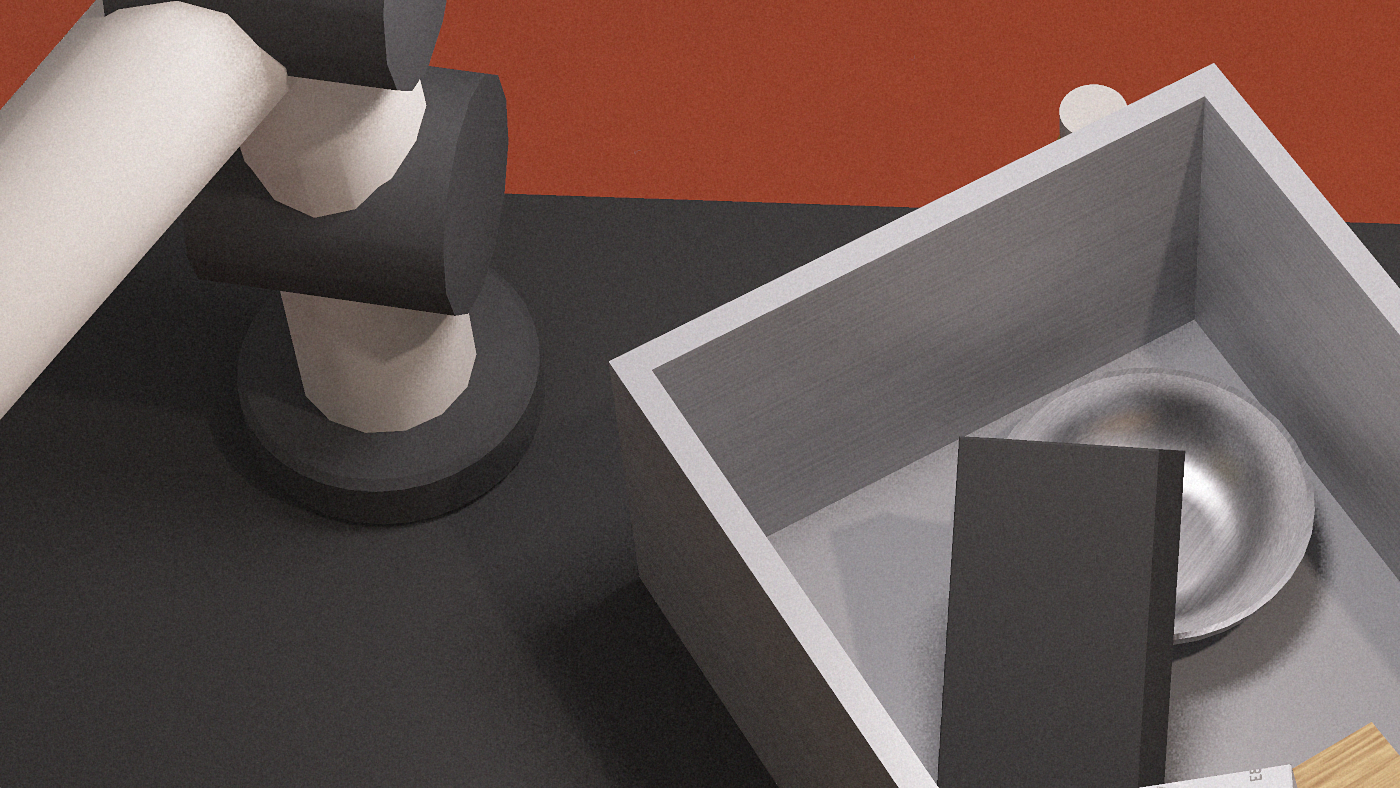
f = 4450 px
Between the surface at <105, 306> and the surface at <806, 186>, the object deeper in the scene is the surface at <806, 186>.
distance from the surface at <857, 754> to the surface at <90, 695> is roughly 0.40 metres
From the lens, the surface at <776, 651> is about 1.82 metres away.
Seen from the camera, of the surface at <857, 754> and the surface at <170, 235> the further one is the surface at <170, 235>.
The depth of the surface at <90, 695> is 1.99 metres.
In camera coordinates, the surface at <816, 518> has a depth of 2.01 metres.
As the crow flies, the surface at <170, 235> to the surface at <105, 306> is 0.05 metres.
